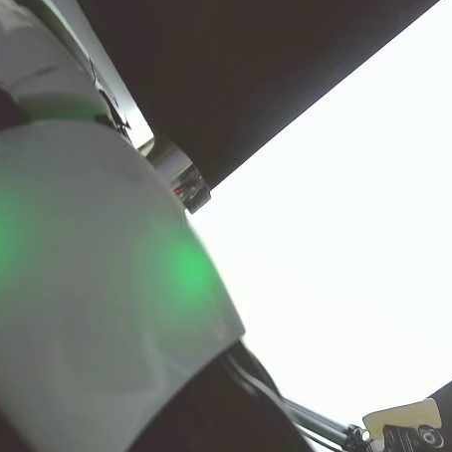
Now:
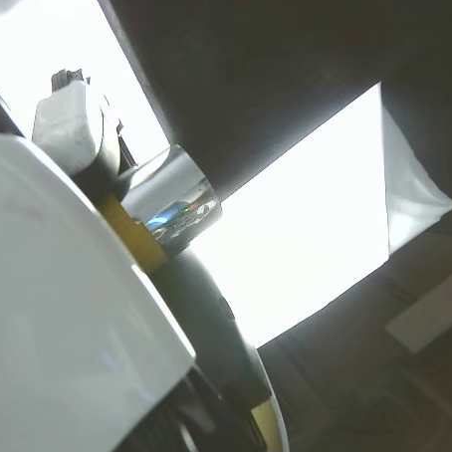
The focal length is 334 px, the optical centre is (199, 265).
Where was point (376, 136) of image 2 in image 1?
out of view
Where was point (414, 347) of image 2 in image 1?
out of view
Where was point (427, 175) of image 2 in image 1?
out of view
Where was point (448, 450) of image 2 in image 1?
out of view
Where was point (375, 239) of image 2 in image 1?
out of view
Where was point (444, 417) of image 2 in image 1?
out of view
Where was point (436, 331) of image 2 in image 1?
out of view
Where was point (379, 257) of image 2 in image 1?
out of view
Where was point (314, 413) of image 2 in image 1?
out of view
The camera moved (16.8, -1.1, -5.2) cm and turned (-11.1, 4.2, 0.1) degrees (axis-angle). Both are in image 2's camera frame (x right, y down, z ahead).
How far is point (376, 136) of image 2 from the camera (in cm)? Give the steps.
Match in image 1: out of view, so can't triangulate
Depth by eye ~ 47.1 cm
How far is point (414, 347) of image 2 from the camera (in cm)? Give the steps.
Match in image 1: out of view, so can't triangulate
Depth by eye ~ 161.6 cm
